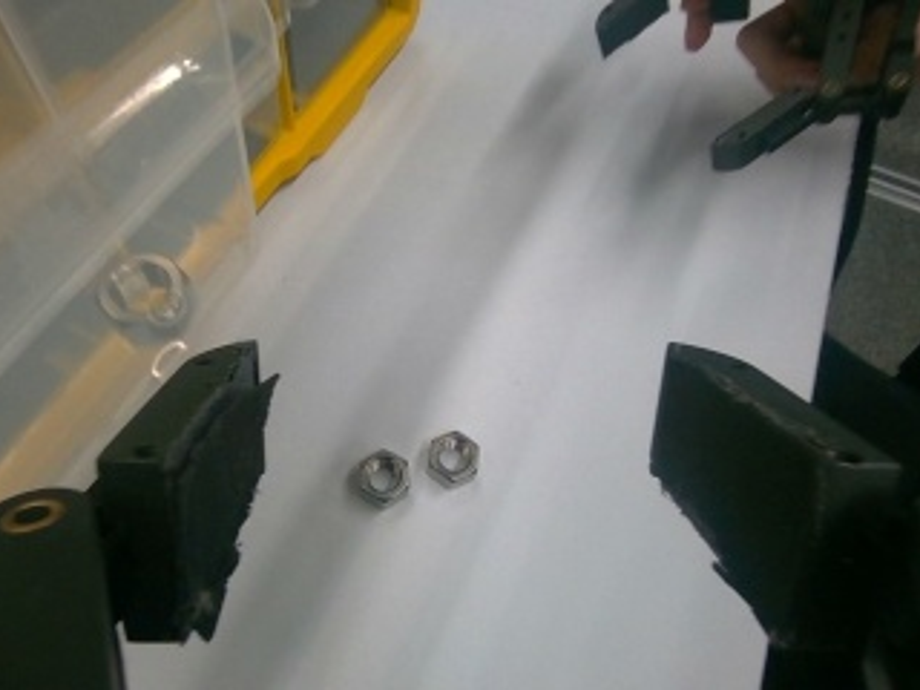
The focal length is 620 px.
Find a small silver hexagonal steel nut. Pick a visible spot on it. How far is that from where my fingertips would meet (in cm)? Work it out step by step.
Where the fingertips would meet: pixel (462, 380), depth ~ 11.2 cm
Small silver hexagonal steel nut: pixel (452, 452), depth ~ 27.2 cm
Ahead = object depth - fingertip depth = 27.2 - 11.2 = 16.0 cm
Right of the fingertips ~ 1.1 cm
Down from the fingertips ~ 4.1 cm
Straight-line distance = sqrt(ahead**2 + right**2 + down**2) = sqrt(16.0**2 + 1.1**2 + 4.1**2) = 16.6 cm
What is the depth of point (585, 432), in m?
0.282
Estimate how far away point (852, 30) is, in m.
0.253
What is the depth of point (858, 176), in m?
0.408
